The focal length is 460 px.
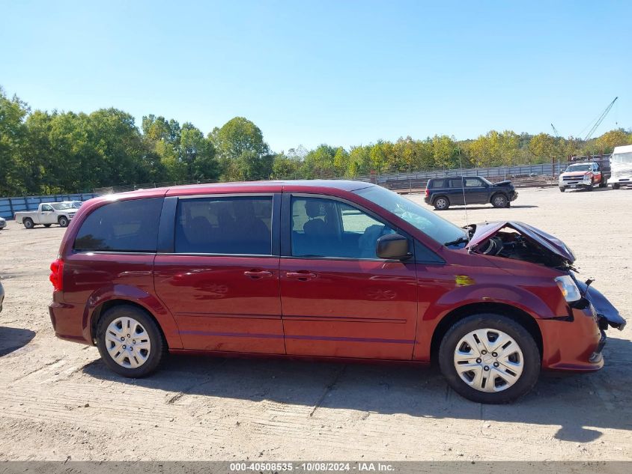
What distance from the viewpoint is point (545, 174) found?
1960 inches

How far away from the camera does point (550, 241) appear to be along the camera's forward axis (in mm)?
3806

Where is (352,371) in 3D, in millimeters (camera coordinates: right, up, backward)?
(340, -1263, -4270)

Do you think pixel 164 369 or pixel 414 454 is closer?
pixel 414 454

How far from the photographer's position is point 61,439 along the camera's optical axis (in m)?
3.34

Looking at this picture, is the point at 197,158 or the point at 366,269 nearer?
the point at 366,269

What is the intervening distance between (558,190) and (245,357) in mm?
34857

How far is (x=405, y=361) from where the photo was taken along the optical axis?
3682mm

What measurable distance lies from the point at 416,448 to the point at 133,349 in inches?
108

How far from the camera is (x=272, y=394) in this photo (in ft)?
12.8

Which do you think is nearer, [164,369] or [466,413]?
[466,413]

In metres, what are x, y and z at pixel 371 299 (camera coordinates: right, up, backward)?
(0.44, -0.50, -3.62)

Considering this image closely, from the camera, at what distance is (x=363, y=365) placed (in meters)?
4.34

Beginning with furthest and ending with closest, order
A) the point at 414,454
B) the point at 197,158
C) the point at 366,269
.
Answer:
the point at 197,158 → the point at 366,269 → the point at 414,454

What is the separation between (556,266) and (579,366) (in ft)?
2.46

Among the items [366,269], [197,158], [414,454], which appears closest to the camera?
[414,454]

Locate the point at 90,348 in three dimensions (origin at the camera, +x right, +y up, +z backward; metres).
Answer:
(-2.60, -1.29, -5.25)

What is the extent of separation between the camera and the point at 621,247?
940 centimetres

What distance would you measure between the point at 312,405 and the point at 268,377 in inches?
28.2

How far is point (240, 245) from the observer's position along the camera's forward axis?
400cm

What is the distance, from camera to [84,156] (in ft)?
207

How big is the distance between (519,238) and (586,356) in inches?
49.1

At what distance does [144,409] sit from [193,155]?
79.0m
